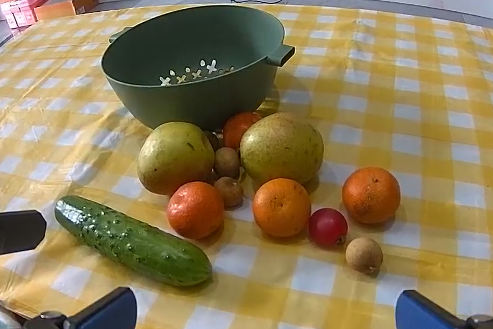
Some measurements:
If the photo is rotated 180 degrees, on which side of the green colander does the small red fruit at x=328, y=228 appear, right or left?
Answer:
left
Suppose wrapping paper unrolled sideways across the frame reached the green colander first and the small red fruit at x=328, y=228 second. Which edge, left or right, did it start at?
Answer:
left
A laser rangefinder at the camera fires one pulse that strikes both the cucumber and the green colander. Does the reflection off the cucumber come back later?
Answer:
no
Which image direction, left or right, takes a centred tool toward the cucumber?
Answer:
left
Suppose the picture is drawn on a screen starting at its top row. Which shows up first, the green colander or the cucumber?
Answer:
the green colander
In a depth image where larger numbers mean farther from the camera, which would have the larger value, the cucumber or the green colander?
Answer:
the green colander
